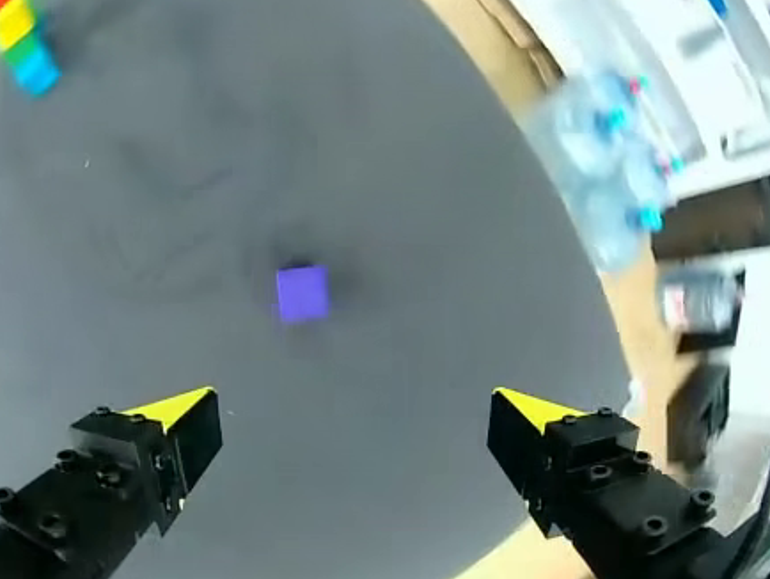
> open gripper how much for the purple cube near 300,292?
31 mm
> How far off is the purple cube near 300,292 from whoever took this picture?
219 mm
